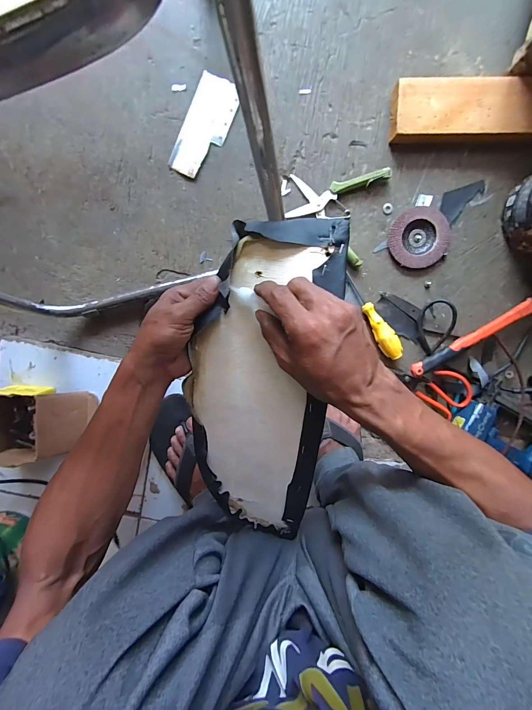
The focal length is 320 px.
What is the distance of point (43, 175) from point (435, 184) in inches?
25.98

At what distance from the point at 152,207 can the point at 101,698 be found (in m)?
0.58

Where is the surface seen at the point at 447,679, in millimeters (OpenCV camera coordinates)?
(89, 159, 157)

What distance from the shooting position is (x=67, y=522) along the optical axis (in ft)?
1.04

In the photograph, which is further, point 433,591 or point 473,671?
point 433,591

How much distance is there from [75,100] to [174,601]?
0.71m

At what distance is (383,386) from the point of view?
0.28 metres

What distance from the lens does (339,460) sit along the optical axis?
1.689 feet

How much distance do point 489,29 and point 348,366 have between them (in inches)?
24.56

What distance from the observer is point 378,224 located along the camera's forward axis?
54.1 cm

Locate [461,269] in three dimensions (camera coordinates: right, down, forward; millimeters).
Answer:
(334, -147, 548)

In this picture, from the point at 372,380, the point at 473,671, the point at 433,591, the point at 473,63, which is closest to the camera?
the point at 473,671

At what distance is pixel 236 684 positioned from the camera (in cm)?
26.3

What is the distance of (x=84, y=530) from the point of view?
1.059 feet

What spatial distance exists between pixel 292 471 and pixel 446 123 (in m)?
0.56

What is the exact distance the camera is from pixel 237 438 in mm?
401

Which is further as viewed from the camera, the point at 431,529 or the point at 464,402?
the point at 464,402

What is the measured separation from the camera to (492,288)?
1.812ft

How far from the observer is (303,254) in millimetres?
334

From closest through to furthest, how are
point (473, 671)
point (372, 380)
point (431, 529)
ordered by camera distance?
point (473, 671) < point (431, 529) < point (372, 380)

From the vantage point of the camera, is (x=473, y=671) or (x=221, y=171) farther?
(x=221, y=171)

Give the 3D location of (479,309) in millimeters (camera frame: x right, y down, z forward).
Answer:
(373, -79, 559)

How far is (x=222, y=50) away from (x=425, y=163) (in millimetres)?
368
